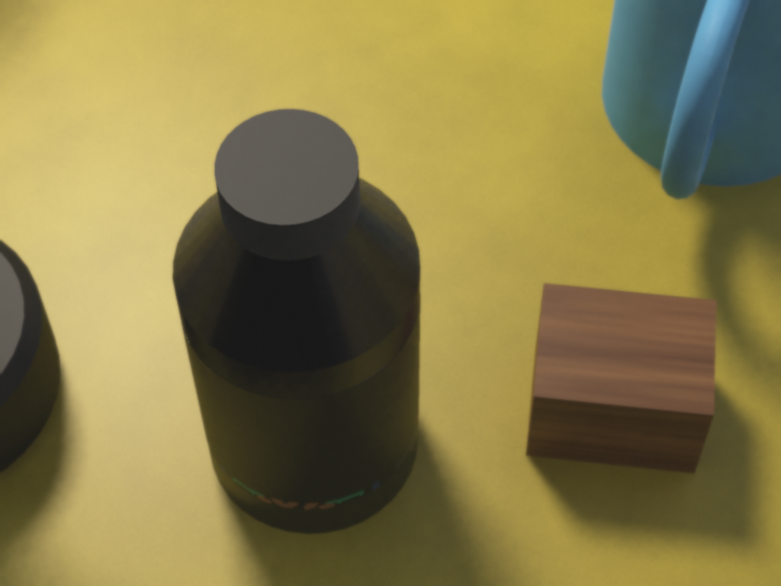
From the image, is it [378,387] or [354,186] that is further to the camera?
[378,387]

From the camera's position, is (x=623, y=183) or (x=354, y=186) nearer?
(x=354, y=186)

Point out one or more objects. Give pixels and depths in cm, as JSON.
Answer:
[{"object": "block", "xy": [622, 378], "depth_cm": 41.9}]

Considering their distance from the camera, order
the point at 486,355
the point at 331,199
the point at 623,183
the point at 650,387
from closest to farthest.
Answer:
the point at 331,199, the point at 650,387, the point at 486,355, the point at 623,183

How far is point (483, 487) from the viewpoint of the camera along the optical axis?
1.439 feet

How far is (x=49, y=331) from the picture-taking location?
0.44 metres

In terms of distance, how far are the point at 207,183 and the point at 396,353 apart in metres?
0.14

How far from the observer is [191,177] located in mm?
494

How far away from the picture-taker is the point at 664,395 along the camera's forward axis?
16.37 inches

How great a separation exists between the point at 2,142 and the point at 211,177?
0.07m

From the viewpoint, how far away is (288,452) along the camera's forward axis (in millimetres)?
393

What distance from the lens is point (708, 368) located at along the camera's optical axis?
0.42 metres

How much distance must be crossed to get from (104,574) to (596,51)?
0.22m

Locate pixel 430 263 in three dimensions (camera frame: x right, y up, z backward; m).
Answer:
(0.011, 0.008, -0.477)

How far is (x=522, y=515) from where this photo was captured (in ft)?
1.43

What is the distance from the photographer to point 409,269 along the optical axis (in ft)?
1.22

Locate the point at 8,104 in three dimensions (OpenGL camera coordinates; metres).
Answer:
(-0.117, 0.058, -0.509)

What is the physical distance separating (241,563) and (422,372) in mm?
73
